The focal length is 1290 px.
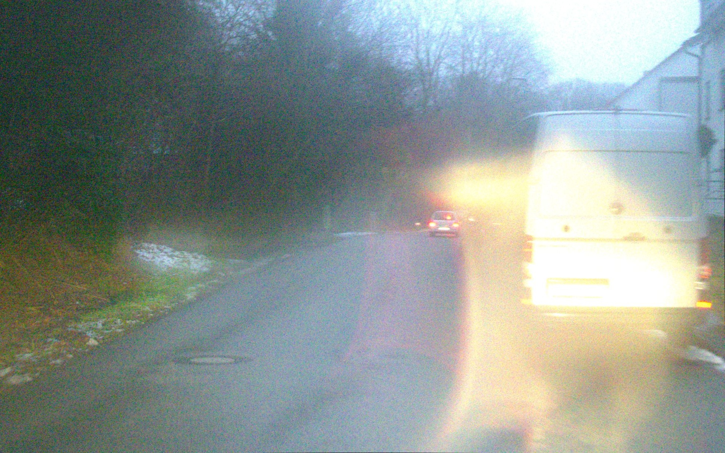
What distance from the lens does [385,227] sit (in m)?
74.1

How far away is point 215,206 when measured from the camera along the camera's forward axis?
116ft

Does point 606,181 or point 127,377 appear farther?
point 606,181

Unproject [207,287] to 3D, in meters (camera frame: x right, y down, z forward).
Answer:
(-2.62, 1.13, 22.19)

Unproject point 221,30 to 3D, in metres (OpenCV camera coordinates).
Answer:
(-2.26, -3.08, 21.00)

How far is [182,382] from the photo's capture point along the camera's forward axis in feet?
37.3

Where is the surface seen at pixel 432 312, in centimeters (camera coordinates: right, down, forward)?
(106, 131, 1892)

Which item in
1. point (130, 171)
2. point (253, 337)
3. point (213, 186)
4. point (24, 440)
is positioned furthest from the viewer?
point (213, 186)

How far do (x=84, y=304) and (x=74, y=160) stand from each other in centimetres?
234

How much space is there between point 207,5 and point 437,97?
105ft

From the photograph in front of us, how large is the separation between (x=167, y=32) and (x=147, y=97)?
734cm

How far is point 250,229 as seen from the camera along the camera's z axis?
1738 inches

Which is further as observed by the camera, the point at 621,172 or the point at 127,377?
the point at 621,172

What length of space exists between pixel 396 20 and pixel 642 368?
4250cm

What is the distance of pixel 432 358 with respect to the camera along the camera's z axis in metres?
13.0

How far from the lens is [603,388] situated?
41.9 ft

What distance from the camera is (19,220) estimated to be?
17489mm

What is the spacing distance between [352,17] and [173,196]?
64.5ft

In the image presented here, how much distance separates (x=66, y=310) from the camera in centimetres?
1816

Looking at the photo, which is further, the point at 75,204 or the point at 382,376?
the point at 75,204

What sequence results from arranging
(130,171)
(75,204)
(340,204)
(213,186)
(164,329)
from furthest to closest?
(340,204) → (213,186) → (130,171) → (75,204) → (164,329)

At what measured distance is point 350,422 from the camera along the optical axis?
29.6ft

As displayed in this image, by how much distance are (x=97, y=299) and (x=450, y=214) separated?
4974 centimetres
